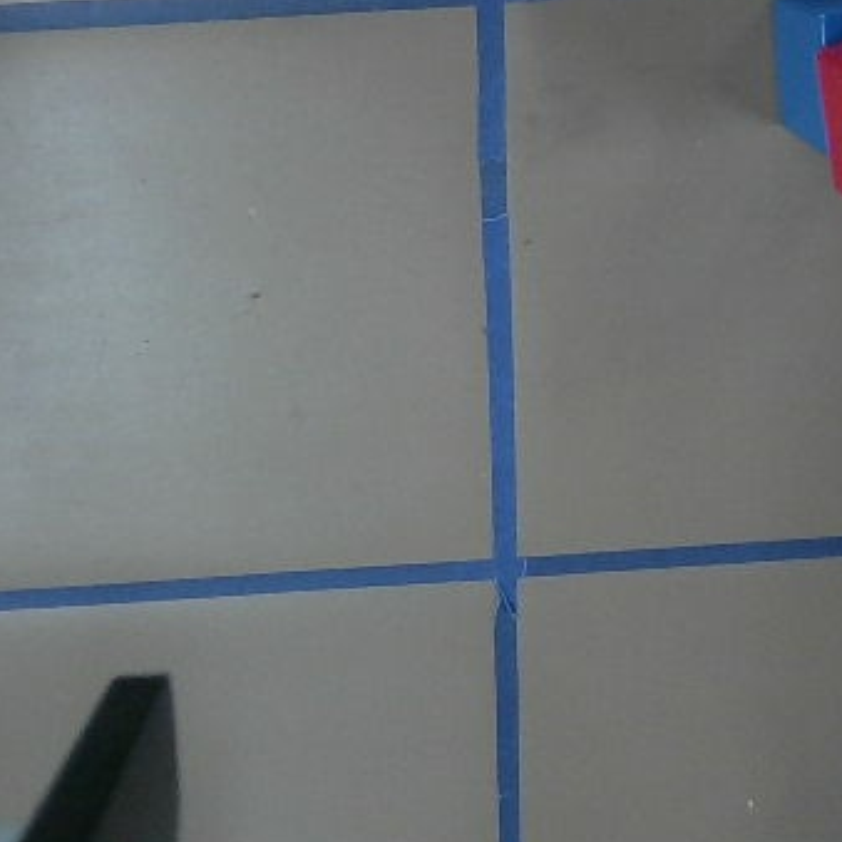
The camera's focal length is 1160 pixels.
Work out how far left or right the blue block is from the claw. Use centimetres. right: 11.2 cm
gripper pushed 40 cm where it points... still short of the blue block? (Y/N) N
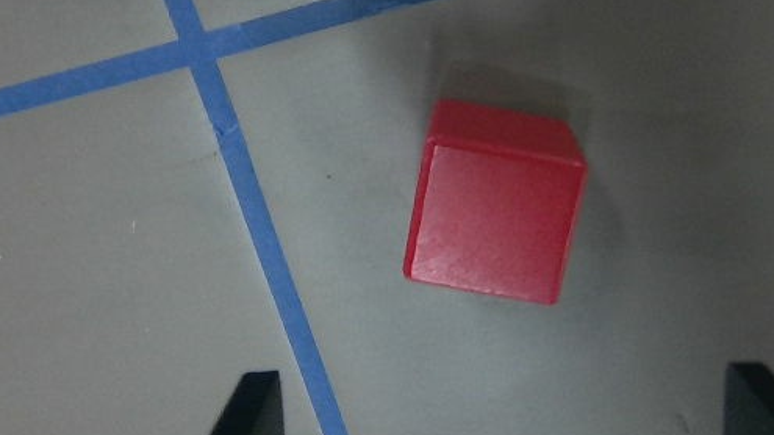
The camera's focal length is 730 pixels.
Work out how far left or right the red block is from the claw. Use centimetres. right: 0.5 cm
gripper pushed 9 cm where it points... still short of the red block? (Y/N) N
